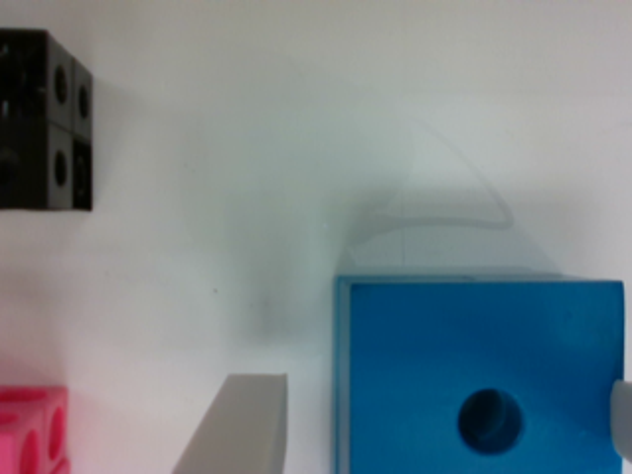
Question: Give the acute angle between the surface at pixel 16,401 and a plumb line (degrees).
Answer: 1

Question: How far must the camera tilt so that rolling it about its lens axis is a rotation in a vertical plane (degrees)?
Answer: 84

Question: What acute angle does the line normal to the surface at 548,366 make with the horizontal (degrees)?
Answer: 89

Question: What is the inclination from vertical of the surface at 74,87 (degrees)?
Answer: 1

